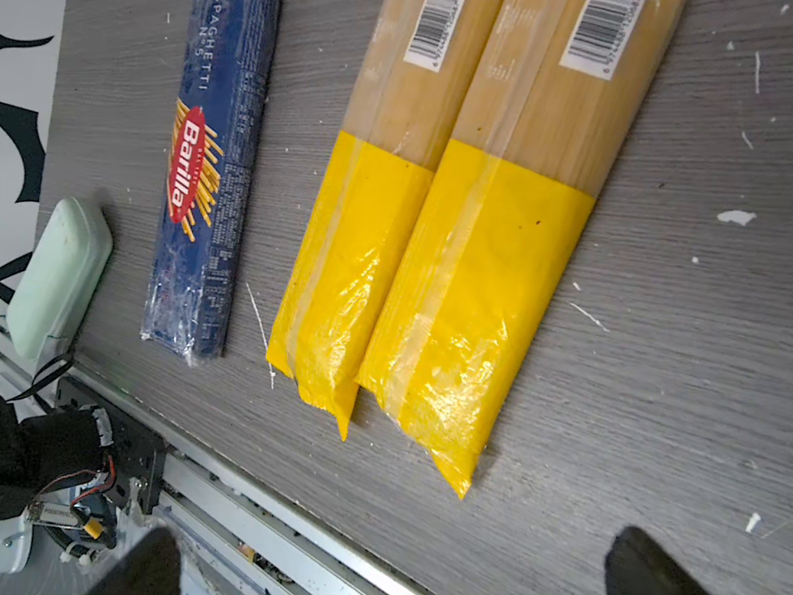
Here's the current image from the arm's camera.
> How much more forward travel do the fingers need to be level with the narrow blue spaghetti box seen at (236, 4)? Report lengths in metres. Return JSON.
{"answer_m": 0.360}
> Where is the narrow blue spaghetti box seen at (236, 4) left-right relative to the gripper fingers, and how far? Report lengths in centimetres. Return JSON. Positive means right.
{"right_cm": -11.5}
